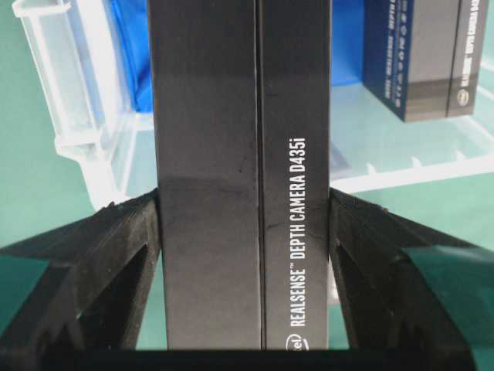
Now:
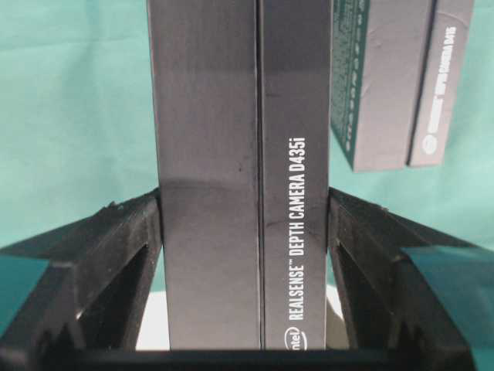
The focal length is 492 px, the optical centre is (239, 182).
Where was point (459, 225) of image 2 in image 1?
hidden
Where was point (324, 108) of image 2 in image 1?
moved
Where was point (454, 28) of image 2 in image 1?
hidden
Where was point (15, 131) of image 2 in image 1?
hidden
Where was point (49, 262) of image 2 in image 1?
on the gripper
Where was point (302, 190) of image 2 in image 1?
moved
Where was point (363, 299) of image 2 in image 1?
on the gripper
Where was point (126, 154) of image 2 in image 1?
hidden
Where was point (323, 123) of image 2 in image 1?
moved
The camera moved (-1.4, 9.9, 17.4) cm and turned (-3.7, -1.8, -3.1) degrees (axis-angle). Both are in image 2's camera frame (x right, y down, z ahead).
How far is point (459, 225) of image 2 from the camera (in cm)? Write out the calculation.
Same point in image 1: hidden, so can't triangulate
Estimated depth ≈ 43.5 cm
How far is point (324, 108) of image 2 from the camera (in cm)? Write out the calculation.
Same point in image 1: it moved, so can't triangulate
Estimated depth ≈ 14.2 cm
